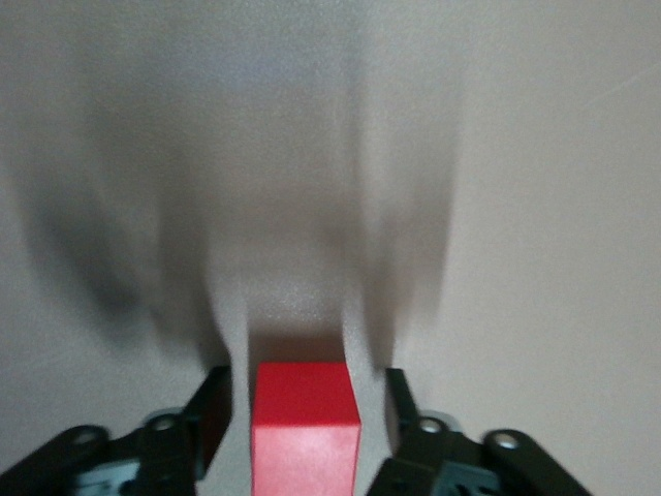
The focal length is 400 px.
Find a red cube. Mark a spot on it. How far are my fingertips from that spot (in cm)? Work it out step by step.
Where the fingertips would meet: at (308, 403), depth: about 16.4 cm
Red cube: at (306, 421), depth: about 12.3 cm
Ahead = object depth - fingertip depth = 12.3 - 16.4 = -4.1 cm
Right of the fingertips: about 0.2 cm
Down from the fingertips: about -1.0 cm
Distance = sqrt(ahead^2 + right^2 + down^2) = sqrt((-4.1)^2 + 0.2^2 + (-1.0)^2) = 4.2 cm
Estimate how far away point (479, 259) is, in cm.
14.9
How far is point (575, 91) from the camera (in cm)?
13.4
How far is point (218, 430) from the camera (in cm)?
13.7
